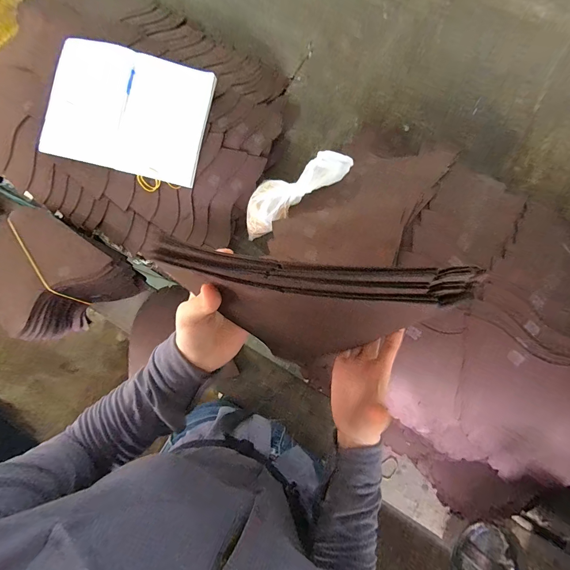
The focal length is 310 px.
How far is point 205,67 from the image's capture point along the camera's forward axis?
736 mm

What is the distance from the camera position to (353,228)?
1.942 ft

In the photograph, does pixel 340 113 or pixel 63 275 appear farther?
pixel 340 113

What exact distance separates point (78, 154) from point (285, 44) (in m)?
0.569

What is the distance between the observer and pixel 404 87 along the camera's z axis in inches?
29.76

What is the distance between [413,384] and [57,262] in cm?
76.2

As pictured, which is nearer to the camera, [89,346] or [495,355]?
[495,355]

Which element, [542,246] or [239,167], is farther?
[239,167]

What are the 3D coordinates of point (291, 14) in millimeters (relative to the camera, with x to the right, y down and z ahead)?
(17, -687, 782)

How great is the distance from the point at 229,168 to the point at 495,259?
0.570m

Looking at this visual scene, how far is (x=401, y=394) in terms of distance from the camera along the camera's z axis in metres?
0.591

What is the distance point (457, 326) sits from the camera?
0.547m

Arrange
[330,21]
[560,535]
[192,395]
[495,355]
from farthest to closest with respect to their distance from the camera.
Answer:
1. [330,21]
2. [560,535]
3. [495,355]
4. [192,395]

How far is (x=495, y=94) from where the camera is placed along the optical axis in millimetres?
731

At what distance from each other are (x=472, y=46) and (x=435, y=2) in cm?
15.3

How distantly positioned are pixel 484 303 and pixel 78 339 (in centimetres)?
161.7

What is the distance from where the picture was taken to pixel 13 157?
2.251 ft

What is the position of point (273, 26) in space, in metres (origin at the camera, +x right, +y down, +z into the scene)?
(-0.030, -0.653, 0.778)

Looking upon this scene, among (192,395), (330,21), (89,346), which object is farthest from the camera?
(89,346)

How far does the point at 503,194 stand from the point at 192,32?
0.810 m

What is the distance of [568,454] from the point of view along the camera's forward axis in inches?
20.12

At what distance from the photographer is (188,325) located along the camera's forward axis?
0.895 feet

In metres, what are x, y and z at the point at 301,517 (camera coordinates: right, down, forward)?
(0.022, 0.313, 0.414)
